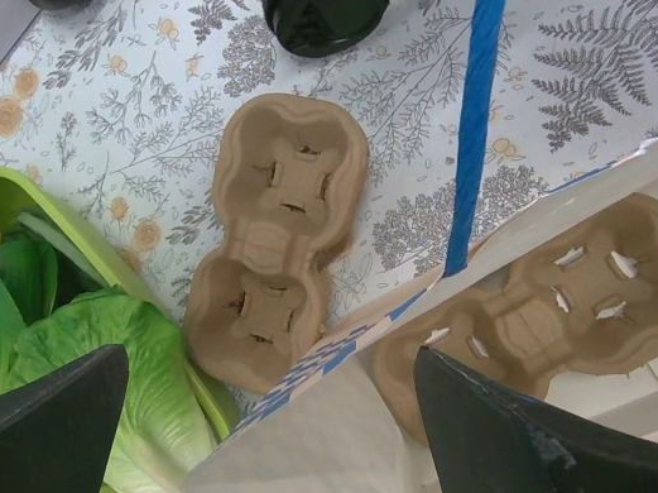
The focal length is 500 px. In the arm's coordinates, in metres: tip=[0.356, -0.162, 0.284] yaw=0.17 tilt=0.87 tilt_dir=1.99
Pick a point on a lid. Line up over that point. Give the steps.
Lid: at (315, 22)
Going straight down, the gripper lands at: (366, 308)
Offset right in the picture ≈ -0.034 m
Offset up in the picture ≈ 0.211 m
Picture right, in the arm's axes = (cos(yaw), sin(yaw)) = (cos(0.17), sin(0.17)) = (0.986, 0.169)
Picture up, in the arm's axes = (-sin(yaw), cos(yaw)) = (-0.169, 0.986)
Move = offset right * picture right + offset up * picture up = -0.034 * (0.986, 0.169) + 0.211 * (-0.169, 0.986) = (-0.069, 0.202) m
Goal = tip + move = (0.356, -0.162) + (-0.069, 0.202) = (0.287, 0.040) m
Length of the move = sqrt((-0.069)^2 + 0.202^2) = 0.213 m
Lined up to begin with (within 0.02 m)? 0.213 >= 0.02, so no
